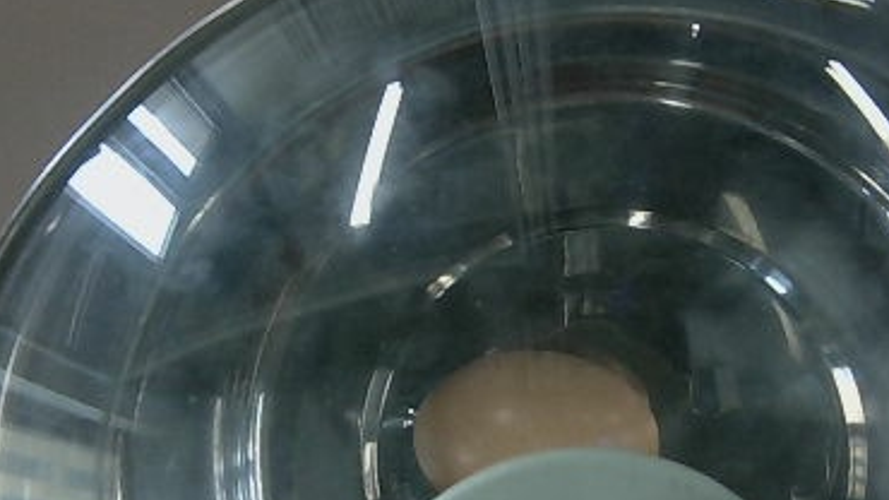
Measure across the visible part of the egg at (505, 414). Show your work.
Actual size: about 6.2 cm
Edges: (413, 430), (643, 391)
Apparent size = sqrt((643 - 413)^2 + (430 - 391)^2) = 233 px
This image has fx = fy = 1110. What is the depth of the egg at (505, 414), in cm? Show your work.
Distance from the camera = focal length * actual size / apparent size = 1110 * 6.2 / 233 = 29.5 cm
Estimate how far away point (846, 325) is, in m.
0.272
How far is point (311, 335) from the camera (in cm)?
27.3
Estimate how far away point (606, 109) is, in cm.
25.0
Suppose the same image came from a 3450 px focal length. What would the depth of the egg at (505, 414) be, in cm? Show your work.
Distance from the camera = focal length * actual size / apparent size = 3450 * 6.2 / 233 = 91.8 cm
